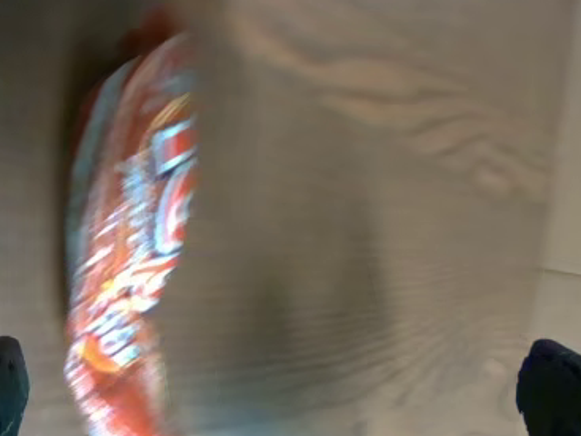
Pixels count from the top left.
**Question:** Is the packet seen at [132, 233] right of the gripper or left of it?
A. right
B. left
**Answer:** B

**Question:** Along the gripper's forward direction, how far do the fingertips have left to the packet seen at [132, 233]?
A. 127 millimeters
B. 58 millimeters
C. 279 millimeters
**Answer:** B

